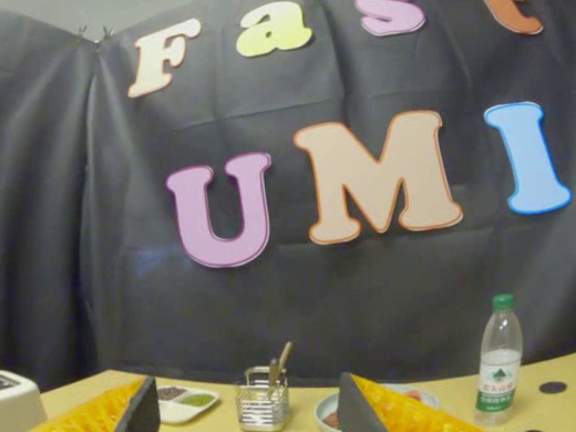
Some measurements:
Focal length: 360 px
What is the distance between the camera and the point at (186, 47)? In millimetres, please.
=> 1131
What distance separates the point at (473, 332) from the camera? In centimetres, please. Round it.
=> 74
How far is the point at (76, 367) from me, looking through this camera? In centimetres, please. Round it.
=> 89
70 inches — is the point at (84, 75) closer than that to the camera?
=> Yes
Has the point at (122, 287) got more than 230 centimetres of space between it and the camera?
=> No
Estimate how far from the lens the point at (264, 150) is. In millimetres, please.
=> 969
